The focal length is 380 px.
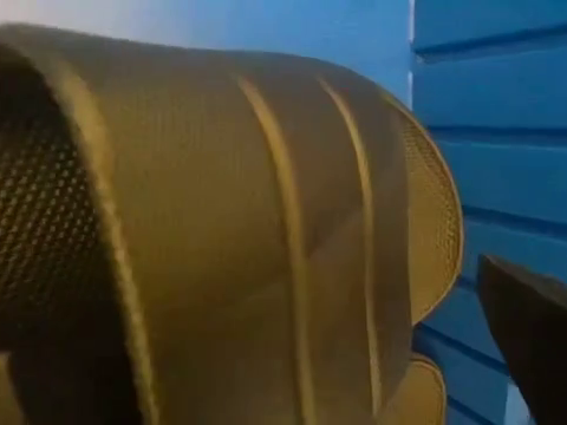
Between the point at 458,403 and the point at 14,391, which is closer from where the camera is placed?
the point at 14,391

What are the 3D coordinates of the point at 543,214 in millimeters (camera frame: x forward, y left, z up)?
(124, -91, -1)

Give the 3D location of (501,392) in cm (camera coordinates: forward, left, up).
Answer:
(15.1, -9.2, -7.6)

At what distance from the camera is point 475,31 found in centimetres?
13.3

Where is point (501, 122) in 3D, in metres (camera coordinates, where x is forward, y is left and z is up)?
(0.132, -0.080, 0.033)

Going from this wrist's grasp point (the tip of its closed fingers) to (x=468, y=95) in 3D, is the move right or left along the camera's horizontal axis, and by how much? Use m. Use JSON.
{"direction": "right", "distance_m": 0.051}

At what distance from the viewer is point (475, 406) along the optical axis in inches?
6.39

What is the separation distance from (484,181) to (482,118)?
2.4cm

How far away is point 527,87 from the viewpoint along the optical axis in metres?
0.123

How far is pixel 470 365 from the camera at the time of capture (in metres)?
0.161

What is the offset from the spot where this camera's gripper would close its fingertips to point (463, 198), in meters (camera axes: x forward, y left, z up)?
(0.041, -0.053, 0.024)

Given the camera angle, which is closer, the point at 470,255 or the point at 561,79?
the point at 561,79

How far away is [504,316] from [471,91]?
0.301 feet

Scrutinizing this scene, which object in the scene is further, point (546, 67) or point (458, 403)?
point (458, 403)

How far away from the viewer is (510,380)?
0.482 feet

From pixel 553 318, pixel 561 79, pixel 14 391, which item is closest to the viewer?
pixel 14 391

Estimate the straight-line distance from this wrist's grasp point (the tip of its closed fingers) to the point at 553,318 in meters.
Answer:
0.050

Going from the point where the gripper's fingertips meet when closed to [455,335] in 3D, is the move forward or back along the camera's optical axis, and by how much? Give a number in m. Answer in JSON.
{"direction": "forward", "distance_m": 0.058}

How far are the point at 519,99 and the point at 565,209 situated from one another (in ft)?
0.135

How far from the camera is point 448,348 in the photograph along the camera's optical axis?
170 mm

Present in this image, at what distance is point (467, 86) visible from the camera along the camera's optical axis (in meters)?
0.141

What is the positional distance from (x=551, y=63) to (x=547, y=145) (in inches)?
1.06

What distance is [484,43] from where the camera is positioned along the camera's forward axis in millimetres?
133

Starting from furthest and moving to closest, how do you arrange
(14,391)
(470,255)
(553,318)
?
(470,255) → (553,318) → (14,391)

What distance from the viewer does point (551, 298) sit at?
71 mm
